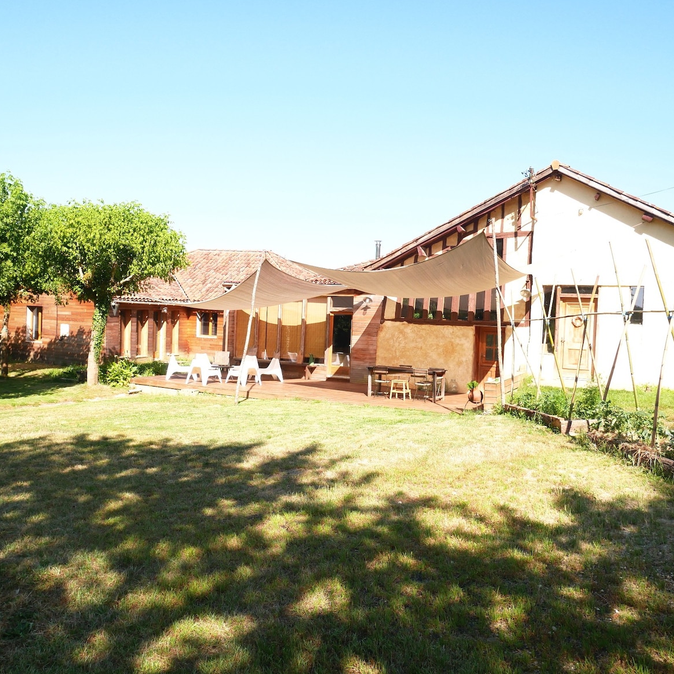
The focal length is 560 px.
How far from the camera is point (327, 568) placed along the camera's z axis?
11.3 feet

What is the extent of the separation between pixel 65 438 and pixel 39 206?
7530 millimetres

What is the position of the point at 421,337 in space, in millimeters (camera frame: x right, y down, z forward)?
(2059, 15, 13639)

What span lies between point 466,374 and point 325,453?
303 inches

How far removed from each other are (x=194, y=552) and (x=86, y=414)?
6475 mm

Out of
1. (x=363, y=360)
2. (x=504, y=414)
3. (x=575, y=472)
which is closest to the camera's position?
(x=575, y=472)

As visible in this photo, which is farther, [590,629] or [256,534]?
[256,534]

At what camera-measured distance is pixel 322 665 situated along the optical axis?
2.51 m

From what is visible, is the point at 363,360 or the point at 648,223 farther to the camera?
the point at 363,360

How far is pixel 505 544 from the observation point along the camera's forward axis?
12.5 feet

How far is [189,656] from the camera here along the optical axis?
2.55 m

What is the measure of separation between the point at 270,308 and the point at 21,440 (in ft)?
39.3

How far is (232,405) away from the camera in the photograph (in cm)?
1067

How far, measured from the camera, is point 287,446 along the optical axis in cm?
666

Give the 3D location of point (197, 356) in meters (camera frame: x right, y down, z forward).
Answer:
(-3.34, 0.47, 13.37)

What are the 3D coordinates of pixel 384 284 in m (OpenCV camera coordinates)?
(0.91, -1.01, 10.77)

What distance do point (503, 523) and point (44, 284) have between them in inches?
545

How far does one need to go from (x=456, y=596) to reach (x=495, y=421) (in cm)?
560

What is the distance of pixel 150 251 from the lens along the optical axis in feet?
44.7

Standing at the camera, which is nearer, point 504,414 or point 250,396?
point 504,414

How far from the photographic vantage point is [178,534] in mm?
3907

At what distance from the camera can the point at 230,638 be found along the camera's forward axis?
268 cm

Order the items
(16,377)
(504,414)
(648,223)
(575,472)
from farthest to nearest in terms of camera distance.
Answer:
(16,377), (648,223), (504,414), (575,472)
